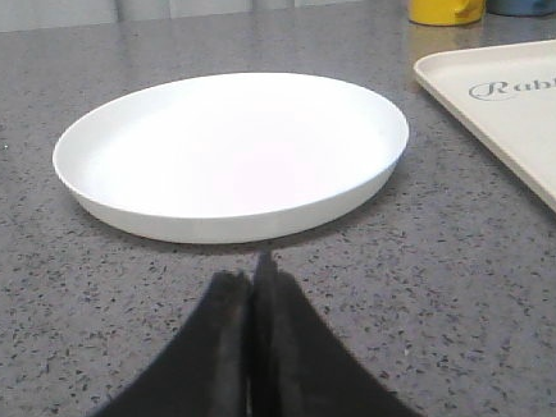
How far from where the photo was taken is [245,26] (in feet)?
2.03

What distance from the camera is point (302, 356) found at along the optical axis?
87 millimetres

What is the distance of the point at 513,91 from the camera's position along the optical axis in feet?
1.33

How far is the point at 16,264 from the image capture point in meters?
0.27

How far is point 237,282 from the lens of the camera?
0.11 meters

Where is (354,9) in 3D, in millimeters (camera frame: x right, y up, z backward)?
(80, 209, -655)

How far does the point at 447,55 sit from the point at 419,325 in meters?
0.28

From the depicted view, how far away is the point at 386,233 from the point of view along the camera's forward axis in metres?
0.27

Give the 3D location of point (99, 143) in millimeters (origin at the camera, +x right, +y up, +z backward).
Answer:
(-103, 37, -359)

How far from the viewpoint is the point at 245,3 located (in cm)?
67.0

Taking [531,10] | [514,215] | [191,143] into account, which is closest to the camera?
[514,215]

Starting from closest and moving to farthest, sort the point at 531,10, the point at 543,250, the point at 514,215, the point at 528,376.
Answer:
the point at 528,376 → the point at 543,250 → the point at 514,215 → the point at 531,10

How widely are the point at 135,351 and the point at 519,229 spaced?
0.541ft

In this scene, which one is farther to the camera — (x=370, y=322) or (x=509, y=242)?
(x=509, y=242)

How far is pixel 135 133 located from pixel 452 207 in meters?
0.19

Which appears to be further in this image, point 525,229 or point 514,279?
point 525,229

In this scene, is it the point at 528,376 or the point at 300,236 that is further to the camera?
the point at 300,236

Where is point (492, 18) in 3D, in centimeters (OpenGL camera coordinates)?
(20.0, 17.8, -59.0)

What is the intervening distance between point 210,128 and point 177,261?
14.2 centimetres

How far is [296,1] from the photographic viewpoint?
68.1cm

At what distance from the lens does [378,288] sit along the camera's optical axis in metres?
0.24

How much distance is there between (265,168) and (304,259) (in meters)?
0.09

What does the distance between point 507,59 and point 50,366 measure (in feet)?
1.23
